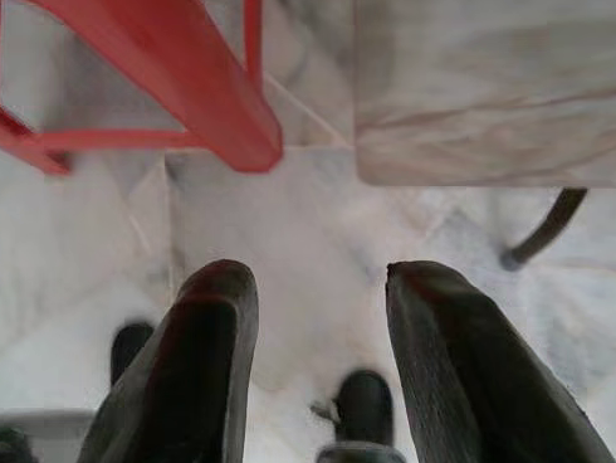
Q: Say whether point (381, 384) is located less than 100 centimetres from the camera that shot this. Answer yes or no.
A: yes
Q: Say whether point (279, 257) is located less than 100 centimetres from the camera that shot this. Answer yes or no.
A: yes
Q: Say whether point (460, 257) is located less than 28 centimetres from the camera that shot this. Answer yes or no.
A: no
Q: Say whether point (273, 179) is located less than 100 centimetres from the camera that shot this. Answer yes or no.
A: yes
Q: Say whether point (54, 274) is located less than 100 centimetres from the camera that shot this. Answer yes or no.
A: yes
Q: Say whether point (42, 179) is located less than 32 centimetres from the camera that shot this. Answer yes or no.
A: no
